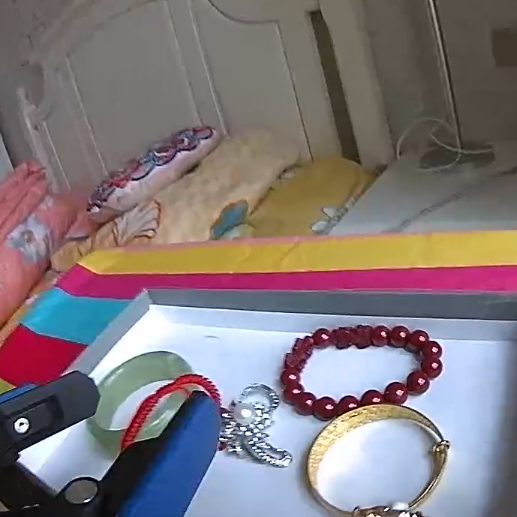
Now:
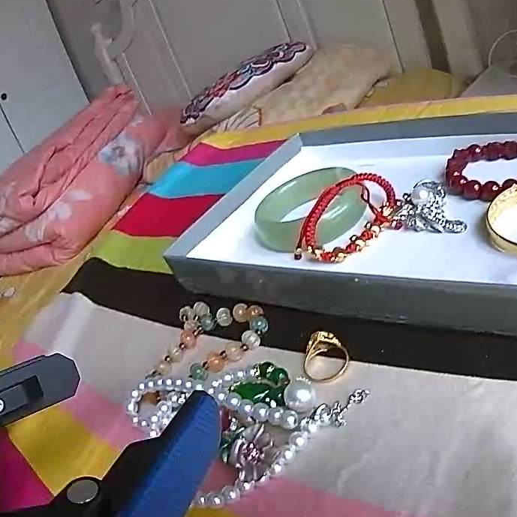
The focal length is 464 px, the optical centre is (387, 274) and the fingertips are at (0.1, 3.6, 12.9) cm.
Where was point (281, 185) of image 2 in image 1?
[118, 366]
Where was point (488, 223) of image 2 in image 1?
[309, 470]
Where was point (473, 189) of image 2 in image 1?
[306, 404]
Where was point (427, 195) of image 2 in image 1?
[251, 413]
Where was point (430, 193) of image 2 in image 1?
[256, 408]
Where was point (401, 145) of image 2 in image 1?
[249, 318]
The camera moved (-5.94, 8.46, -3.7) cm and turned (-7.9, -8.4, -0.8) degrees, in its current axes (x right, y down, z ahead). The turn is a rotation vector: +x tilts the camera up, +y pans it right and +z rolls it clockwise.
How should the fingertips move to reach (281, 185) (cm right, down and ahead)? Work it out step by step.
Same point in image 1: (118, 366)
Lens distortion: too large to triangulate
Depth ≈ 32.3 cm
Right of the camera ≈ -7.7 cm
Down from the camera ≈ -6.4 cm
Offset = (right, down, depth) − fingertips = (-7.7, -6.4, 32.3) − (0.1, 3.6, 12.9) = (-7.8, -10.0, 19.4) cm
Would the fingertips close on that exact spot? no
